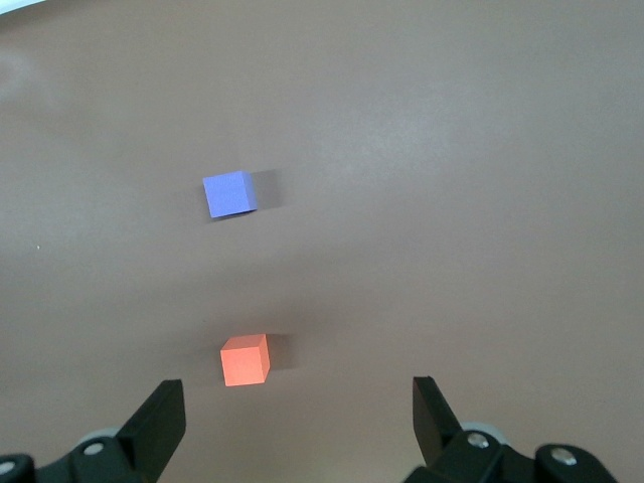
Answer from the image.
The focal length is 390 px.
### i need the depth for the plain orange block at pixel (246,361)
0.609 m.

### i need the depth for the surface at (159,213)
0.643 m.

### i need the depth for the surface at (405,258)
0.643 m.

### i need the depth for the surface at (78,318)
0.672 m.

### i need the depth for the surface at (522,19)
0.586 m.

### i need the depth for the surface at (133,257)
0.655 m.

